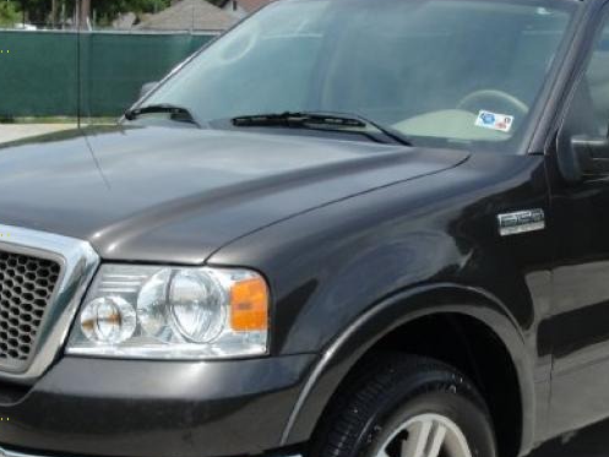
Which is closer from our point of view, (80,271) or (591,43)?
(80,271)

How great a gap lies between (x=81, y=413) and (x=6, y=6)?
45.1 m

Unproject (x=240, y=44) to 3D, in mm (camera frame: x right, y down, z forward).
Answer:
(-244, -709, 5318)

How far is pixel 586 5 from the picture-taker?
4.64m

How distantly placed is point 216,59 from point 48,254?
204 cm

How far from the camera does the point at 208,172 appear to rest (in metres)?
3.96

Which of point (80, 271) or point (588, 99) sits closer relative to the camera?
point (80, 271)

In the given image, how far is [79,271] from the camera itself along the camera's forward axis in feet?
11.1

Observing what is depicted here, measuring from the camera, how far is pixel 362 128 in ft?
14.6

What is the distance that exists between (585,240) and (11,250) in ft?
6.03

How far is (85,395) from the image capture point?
3.30 m

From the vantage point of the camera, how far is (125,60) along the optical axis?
26.6m

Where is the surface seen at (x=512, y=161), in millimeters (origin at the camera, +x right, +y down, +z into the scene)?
(641, -208, 4181)

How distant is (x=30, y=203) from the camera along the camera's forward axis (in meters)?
3.70

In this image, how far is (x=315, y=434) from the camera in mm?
3534

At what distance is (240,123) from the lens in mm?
4741

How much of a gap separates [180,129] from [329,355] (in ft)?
5.10

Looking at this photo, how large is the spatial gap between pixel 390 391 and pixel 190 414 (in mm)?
624

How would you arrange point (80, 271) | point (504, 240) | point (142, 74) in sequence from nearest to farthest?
point (80, 271)
point (504, 240)
point (142, 74)

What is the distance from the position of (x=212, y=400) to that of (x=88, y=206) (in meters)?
0.69

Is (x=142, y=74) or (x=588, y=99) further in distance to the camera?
(x=142, y=74)

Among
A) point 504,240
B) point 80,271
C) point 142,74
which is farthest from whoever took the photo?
point 142,74

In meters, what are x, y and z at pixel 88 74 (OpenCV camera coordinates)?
(-4.11, -2.94, 26.47)
